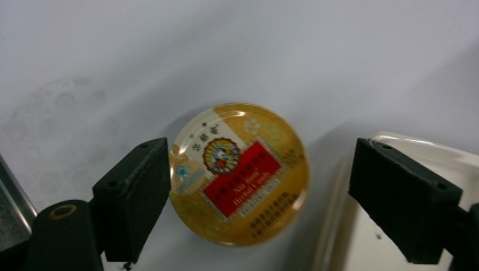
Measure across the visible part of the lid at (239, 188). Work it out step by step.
Actual size: about 6.9 cm
Edge pixels: (239, 103), (239, 244)
Apparent size = 244 - 103 = 141 px
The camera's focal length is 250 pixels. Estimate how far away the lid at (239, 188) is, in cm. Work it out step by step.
Depth = focal length * actual size / apparent size = 250 * 6.9 / 141 = 12.2 cm
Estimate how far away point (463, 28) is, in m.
0.153
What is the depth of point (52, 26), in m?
0.148
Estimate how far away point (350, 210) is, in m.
0.144
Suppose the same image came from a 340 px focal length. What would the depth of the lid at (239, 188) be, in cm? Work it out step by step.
Depth = focal length * actual size / apparent size = 340 * 6.9 / 141 = 16.6 cm
